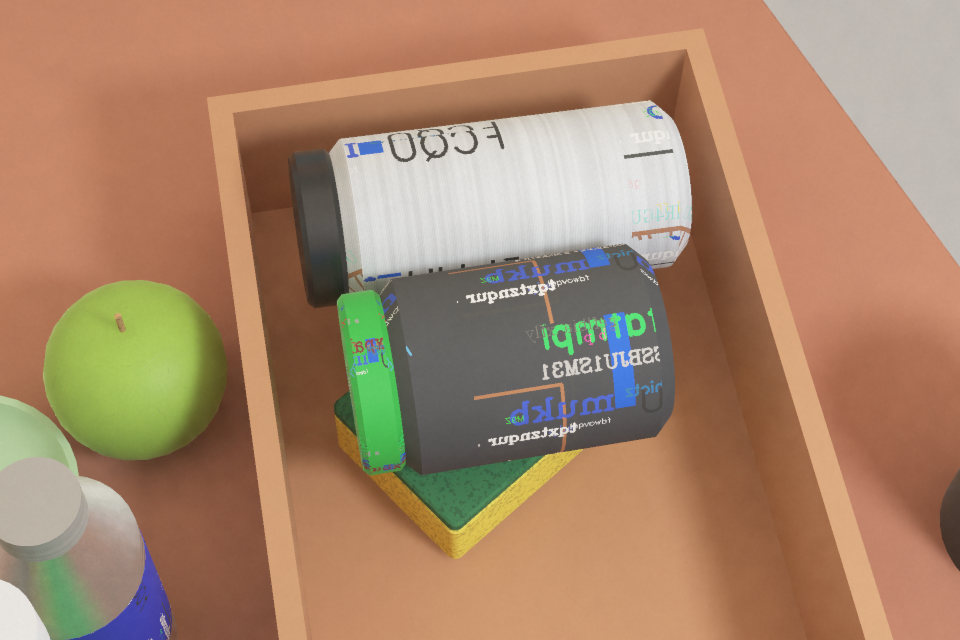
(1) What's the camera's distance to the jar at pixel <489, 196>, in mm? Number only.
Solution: 636
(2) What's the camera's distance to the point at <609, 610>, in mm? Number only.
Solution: 661
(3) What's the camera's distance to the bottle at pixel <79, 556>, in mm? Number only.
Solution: 554
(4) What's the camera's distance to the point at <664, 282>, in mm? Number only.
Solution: 731
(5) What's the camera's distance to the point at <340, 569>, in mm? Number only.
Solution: 667
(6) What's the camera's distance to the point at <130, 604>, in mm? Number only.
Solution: 583
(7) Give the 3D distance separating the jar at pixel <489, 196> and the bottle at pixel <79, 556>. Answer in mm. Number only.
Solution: 194
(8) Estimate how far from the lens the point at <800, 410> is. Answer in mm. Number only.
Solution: 622
